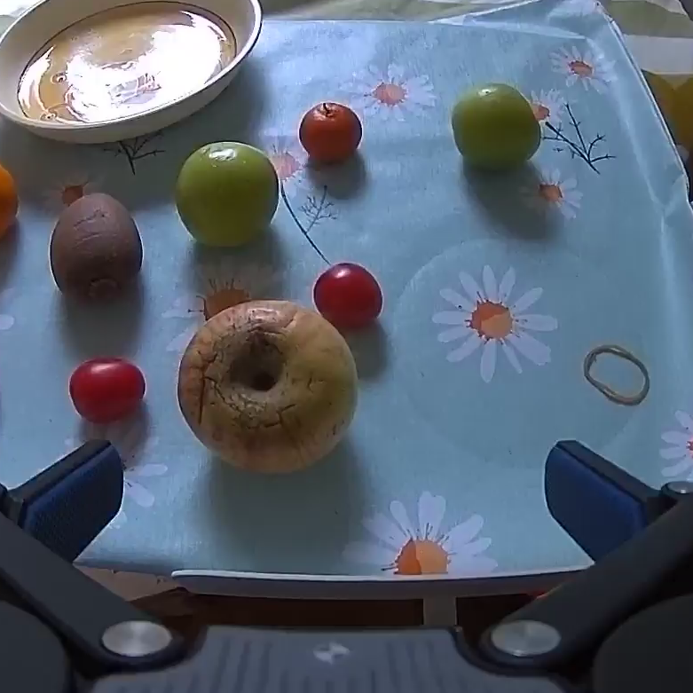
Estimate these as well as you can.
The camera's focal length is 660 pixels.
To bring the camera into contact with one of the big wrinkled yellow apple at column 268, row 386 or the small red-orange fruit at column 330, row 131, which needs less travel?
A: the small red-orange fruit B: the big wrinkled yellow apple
B
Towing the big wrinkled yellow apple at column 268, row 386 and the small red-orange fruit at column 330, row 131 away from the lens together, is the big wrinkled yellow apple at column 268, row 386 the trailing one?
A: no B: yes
B
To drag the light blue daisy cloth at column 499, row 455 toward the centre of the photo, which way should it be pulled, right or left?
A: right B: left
B
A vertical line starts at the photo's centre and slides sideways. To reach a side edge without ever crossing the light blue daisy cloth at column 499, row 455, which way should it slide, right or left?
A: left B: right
A
